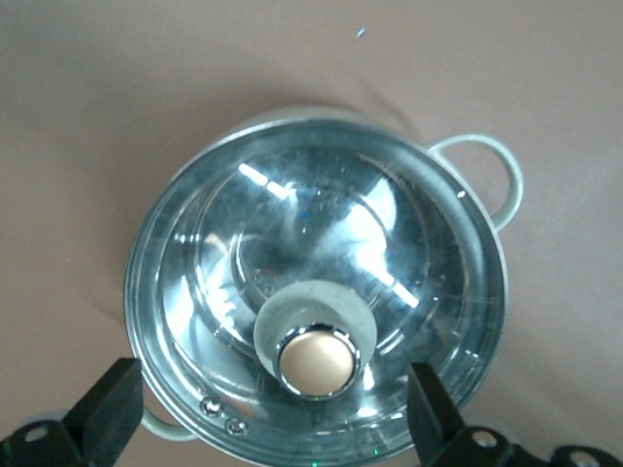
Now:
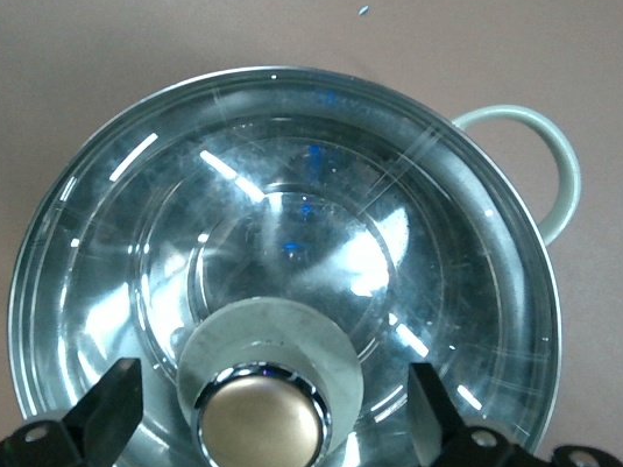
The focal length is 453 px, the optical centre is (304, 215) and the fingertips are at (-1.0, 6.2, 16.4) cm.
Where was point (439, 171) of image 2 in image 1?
[423, 182]
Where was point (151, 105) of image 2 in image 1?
[214, 150]
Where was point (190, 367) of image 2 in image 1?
[264, 327]
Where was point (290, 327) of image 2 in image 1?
[328, 298]
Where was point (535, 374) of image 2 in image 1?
[491, 313]
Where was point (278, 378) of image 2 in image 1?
[324, 331]
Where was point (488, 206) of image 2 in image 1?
[458, 207]
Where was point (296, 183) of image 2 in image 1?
[310, 185]
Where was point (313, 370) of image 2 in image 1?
[345, 325]
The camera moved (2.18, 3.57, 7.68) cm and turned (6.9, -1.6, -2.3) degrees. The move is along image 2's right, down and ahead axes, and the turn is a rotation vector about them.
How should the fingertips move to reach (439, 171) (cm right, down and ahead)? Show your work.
Same point in image 1: (423, 182)
Lens distortion: small
With the camera's turn undone = (423, 182) rotated by (-6.9, 1.6, 2.3) degrees = (437, 242)
Shift in y = 242 − 171 = 71 px
Pixels from centre = 242 − 215 = 27 px
Depth = (focal length × move down − pixels from centre × move ahead) / shift = (453 × 3.57 − 27 × 7.68) / 71 = (1617.21 − 207.36) / 71 = 1409.85 / 71 = 19.9 cm
Right of the camera = (x − centre x) × depth / focal length = (439 − 304) × 19.9 / 453 = 5.9 cm
Down from the camera = (y − centre y) × depth / focal length = (171 − 215) × 19.9 / 453 = -1.9 cm
From the fingertips = (right, down, depth) − fingertips = (5.9, -1.9, 19.9) − (-1.0, 6.2, 16.4) = (6.9, -8.1, 3.5) cm
Is that point where the fingertips would close? no
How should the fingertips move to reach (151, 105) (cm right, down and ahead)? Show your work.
Same point in image 1: (214, 150)
Lens distortion: small
With the camera's turn undone = (214, 150) rotated by (-6.9, 1.6, 2.3) degrees = (229, 202)
Shift in y = 202 − 105 = 97 px
Pixels from centre = 202 − 215 = -13 px
Depth = (focal length × move down − pixels from centre × move ahead) / shift = (453 × 3.57 − (-13) × 7.68) / 97 = (1617.21 − (-99.84)) / 97 = 1717.05 / 97 = 17.7 cm
Right of the camera = (x − centre x) × depth / focal length = (151 − 304) × 17.7 / 453 = -6.0 cm
Down from the camera = (y − centre y) × depth / focal length = (105 − 215) × 17.7 / 453 = -4.3 cm
From the fingertips = (right, down, depth) − fingertips = (-6.0, -4.3, 17.7) − (-1.0, 6.2, 16.4) = (-5.0, -10.5, 1.3) cm
Is that point where the fingertips would close? no
